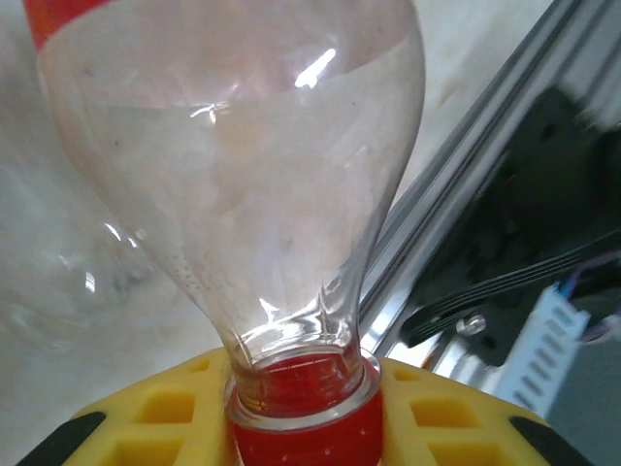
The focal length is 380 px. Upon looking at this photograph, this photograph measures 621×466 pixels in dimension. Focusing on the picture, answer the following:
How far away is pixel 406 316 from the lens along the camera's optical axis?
8.47 inches

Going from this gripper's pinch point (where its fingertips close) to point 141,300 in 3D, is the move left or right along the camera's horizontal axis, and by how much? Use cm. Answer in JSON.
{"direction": "left", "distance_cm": 7.5}

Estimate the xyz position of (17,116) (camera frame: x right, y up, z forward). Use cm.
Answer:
(-12.9, 5.4, 17.0)

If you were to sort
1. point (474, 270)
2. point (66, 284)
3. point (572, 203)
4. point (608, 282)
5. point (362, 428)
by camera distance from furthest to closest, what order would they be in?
point (608, 282) > point (474, 270) > point (572, 203) > point (66, 284) > point (362, 428)

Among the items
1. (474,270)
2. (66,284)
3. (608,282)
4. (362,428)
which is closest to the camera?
(362,428)

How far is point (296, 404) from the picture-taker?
0.214 ft

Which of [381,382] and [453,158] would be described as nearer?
[381,382]

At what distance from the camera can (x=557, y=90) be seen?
271 mm

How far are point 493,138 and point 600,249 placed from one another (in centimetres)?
9.7

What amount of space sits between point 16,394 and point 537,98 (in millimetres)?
345

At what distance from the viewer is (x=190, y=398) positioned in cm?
7.0

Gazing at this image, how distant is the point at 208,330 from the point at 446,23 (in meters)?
0.245

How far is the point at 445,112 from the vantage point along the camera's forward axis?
0.795 ft

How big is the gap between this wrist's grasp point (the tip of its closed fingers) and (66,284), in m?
0.128

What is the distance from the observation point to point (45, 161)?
0.559 ft

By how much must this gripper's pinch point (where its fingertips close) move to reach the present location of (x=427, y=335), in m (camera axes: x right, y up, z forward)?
(0.065, -0.019, 0.109)

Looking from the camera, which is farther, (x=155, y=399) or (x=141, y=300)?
(x=141, y=300)

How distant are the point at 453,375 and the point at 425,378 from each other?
160mm

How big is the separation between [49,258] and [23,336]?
3.4 centimetres

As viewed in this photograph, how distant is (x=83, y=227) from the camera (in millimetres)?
171

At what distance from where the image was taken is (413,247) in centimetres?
22.4

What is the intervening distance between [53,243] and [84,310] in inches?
1.28

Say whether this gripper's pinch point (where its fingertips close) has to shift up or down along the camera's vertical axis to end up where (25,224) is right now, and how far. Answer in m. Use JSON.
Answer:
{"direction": "up", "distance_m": 0.039}

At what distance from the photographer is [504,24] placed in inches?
10.61

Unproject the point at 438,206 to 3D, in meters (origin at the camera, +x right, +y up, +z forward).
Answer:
(0.082, 0.018, 0.235)

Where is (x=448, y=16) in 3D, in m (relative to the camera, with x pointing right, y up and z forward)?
(0.097, 0.147, 0.254)

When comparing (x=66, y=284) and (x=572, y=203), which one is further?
(x=572, y=203)
